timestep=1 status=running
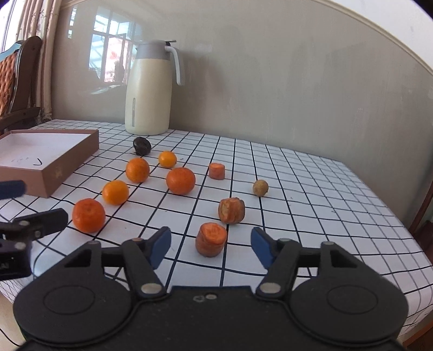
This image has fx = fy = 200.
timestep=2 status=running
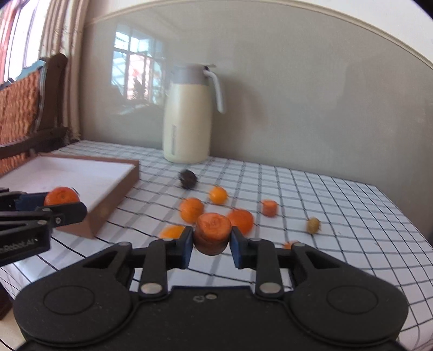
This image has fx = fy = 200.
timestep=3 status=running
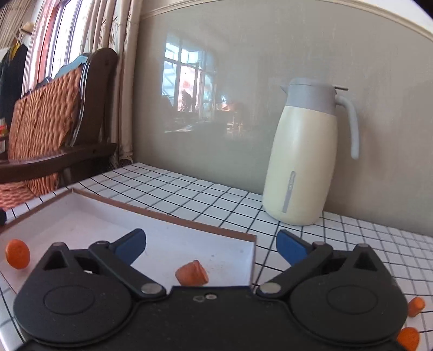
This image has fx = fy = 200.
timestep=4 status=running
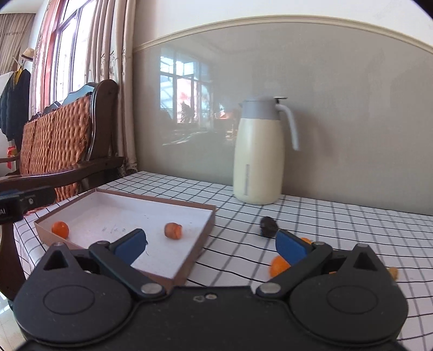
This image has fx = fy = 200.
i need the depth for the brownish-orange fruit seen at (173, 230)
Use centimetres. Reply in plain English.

The brownish-orange fruit seen at (173, 230) sits about 35.1 centimetres away.

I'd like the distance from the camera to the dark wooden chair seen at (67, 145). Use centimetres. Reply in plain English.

Depth: 75.0 centimetres.

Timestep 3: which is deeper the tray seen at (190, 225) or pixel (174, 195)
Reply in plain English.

Pixel (174, 195), I'd say.

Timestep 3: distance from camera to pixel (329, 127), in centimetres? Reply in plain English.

Estimated at 30.2 centimetres.

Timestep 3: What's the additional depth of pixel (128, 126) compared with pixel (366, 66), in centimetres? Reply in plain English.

32.9 centimetres behind.

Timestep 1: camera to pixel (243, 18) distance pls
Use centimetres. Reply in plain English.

Roughly 46.5 centimetres.

